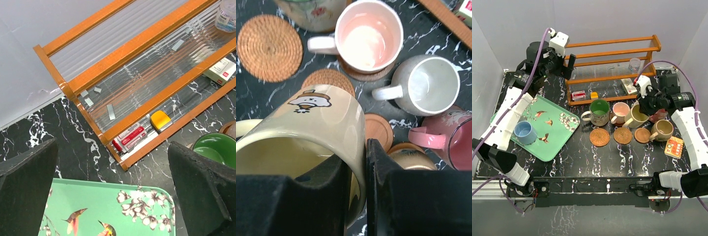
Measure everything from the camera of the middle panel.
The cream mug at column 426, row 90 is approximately 9.7 centimetres in width.
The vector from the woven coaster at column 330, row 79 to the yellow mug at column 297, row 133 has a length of 26.2 centimetres.
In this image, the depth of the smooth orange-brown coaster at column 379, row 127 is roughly 36.0 centimetres.
